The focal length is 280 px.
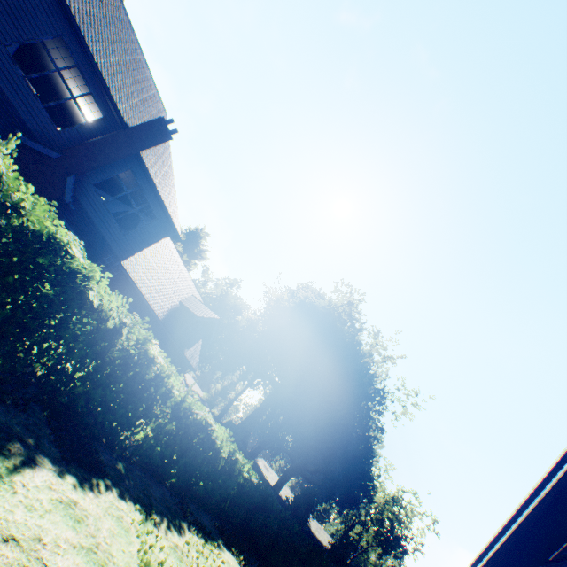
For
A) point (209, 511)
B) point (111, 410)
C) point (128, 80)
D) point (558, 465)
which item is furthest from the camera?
point (128, 80)

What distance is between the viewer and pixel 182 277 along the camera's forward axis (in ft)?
74.3

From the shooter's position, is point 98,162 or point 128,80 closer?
point 98,162

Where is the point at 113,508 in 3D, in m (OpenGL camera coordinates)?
(-3.24, -4.31, -5.41)

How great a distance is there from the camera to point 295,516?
22.5m

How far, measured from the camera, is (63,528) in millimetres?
3969

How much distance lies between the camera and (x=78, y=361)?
19.8ft

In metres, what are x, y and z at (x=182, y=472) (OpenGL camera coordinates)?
(-3.43, -6.40, -9.59)

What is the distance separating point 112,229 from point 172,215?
10.4ft

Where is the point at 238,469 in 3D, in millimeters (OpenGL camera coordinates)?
(-1932, -8053, -12242)

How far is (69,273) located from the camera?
5434 mm

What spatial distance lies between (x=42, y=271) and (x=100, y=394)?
3146 millimetres

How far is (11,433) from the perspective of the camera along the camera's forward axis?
4.32m

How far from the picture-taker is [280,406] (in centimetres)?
5272

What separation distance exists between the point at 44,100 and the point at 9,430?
26727mm

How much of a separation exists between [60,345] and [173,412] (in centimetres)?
385

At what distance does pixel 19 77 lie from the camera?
10.4 meters

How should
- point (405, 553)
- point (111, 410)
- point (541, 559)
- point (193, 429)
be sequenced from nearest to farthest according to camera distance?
point (541, 559)
point (111, 410)
point (193, 429)
point (405, 553)

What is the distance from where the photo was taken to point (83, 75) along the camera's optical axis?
11570 mm

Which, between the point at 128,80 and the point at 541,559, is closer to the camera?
the point at 541,559

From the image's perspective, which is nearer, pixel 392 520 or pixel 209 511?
pixel 209 511

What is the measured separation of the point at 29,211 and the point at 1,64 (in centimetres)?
1022

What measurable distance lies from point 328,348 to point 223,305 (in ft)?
105
